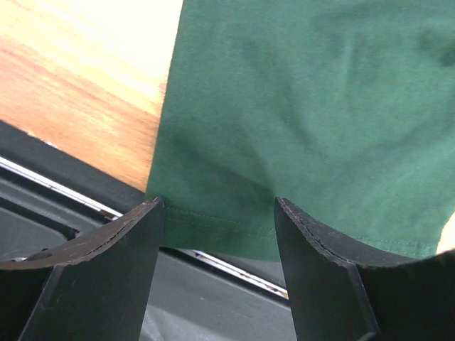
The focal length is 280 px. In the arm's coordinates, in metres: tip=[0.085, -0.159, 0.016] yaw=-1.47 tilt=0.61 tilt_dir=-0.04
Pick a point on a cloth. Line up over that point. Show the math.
Cloth: at (316, 103)
Spot straight below the gripper: (217, 201)
Error right in the image ≈ 0.053 m
Error up in the image ≈ 0.053 m
Image right, in the arm's axes = (cos(yaw), sin(yaw)) = (cos(-1.47), sin(-1.47)) = (0.101, -0.995)
Image up, in the arm's axes = (-sin(yaw), cos(yaw)) = (0.995, 0.101)
Move = error right · image right + error up · image up = 0.053 · (0.101, -0.995) + 0.053 · (0.995, 0.101) = (0.058, -0.047) m
Goal = tip + move = (0.085, -0.159) + (0.058, -0.047) = (0.143, -0.206) m
Distance to move = √(0.058² + (-0.047)²) = 0.075 m
Lined up already (within 0.02 m)? 0.075 ≥ 0.02, so no
